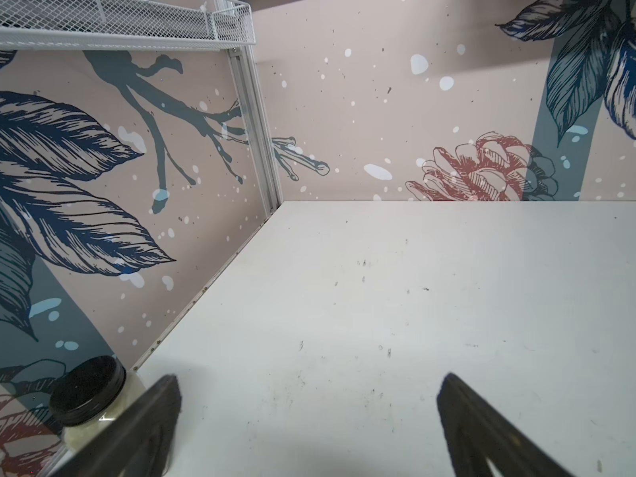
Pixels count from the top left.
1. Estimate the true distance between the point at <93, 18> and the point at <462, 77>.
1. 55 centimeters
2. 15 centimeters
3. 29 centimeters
1
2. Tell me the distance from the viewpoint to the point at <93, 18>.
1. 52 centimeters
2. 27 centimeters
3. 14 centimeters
2
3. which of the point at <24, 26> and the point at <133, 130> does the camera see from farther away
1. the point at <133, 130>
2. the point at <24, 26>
1
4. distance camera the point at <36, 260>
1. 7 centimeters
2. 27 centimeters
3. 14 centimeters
2
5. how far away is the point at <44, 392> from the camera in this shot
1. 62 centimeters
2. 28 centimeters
2
